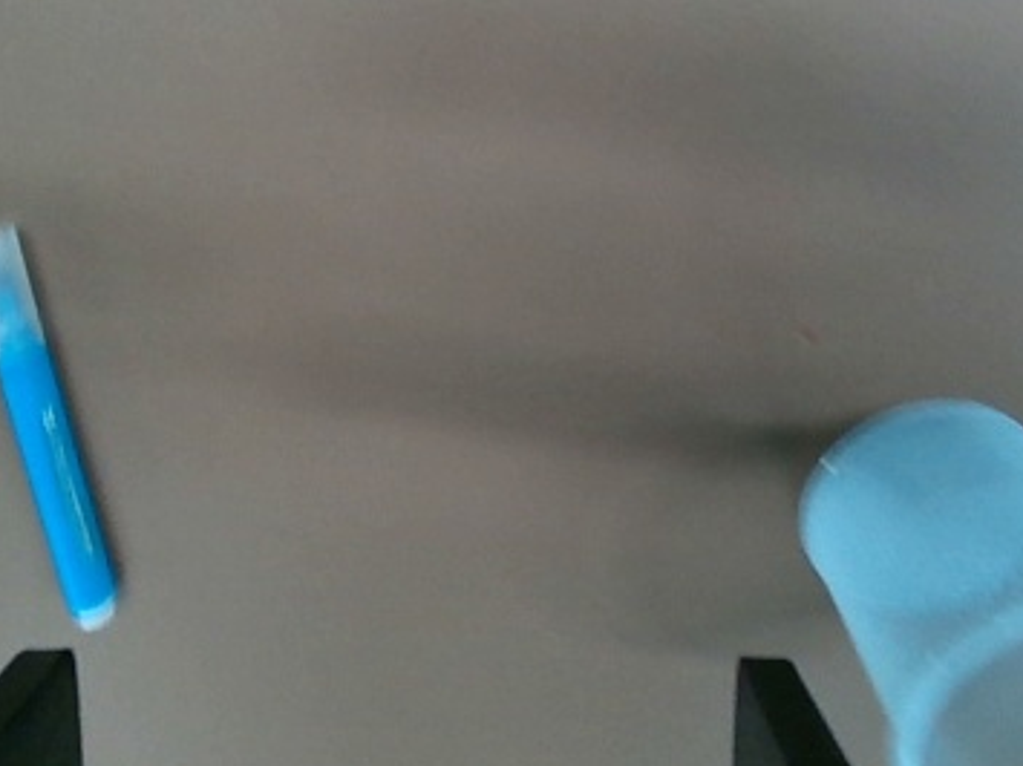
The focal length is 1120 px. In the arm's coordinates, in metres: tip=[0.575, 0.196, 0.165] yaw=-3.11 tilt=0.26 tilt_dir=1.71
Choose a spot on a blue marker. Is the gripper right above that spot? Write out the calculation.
Blue marker: pixel (38, 424)
Going straight down, the gripper lands at: (432, 266)
Error right in the image ≈ -0.117 m
Error up in the image ≈ -0.044 m
Image right, in the arm's axes = (cos(yaw), sin(yaw)) = (cos(-3.11), sin(-3.11)) = (-1.000, -0.032)
Image up, in the arm's axes = (-sin(yaw), cos(yaw)) = (0.032, -1.000)
Move = error right × image right + error up × image up = -0.117 × (-1.000, -0.032) + (-0.044) × (0.032, -1.000) = (0.116, 0.048) m
Target = tip + move = (0.575, 0.196) + (0.116, 0.048) = (0.691, 0.244) m
Length of the move = √(0.116² + 0.048²) = 0.126 m
Lined up (within 0.02 m)? 0.126 ≥ 0.02, so no
